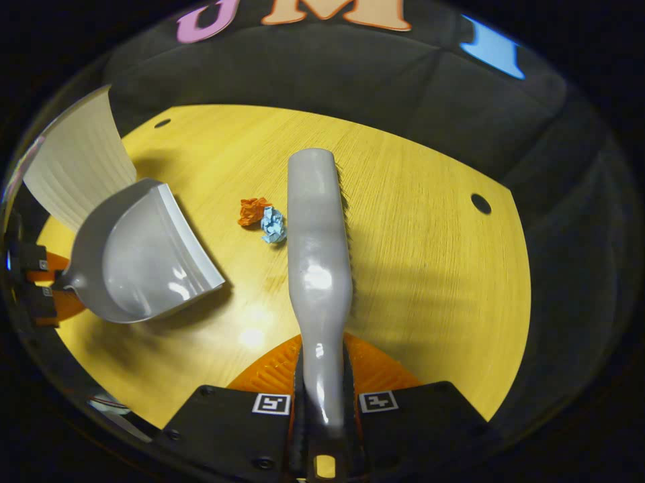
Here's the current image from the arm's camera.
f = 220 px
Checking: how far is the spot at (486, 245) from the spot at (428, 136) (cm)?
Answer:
30.6
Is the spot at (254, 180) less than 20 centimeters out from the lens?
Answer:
No
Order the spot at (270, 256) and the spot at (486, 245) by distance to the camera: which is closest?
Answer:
spot at (270, 256)
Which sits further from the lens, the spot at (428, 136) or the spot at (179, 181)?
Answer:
spot at (428, 136)
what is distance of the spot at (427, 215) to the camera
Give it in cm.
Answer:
30.6
